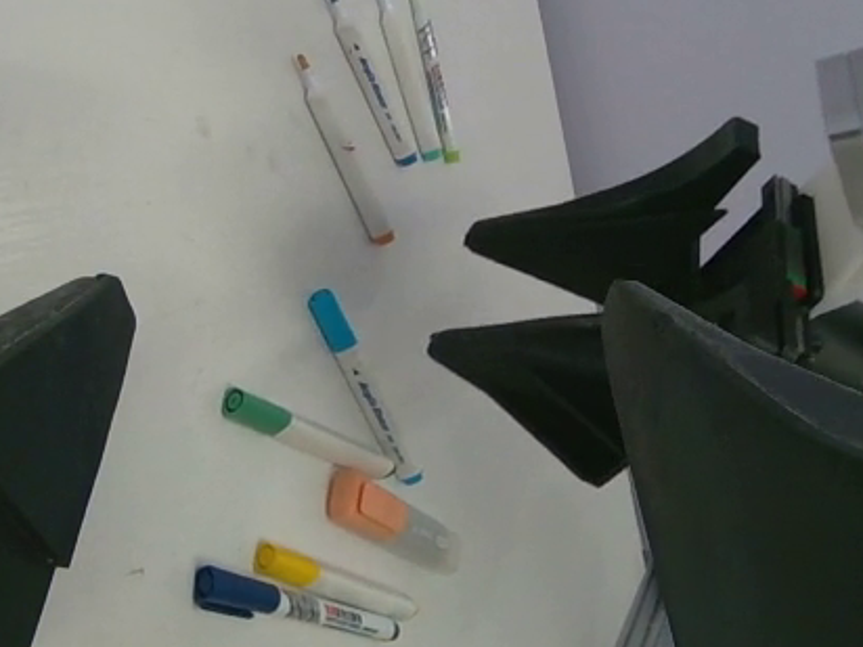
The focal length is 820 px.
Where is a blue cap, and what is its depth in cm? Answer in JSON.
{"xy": [325, 310], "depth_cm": 38.7}
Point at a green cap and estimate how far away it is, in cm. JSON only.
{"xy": [241, 407], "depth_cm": 32.5}
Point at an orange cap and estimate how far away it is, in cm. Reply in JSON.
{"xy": [363, 505], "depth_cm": 37.3}
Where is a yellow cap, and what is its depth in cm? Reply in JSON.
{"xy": [283, 564], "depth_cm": 32.9}
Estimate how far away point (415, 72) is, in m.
0.522
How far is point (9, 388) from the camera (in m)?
0.105
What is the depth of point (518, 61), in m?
0.712
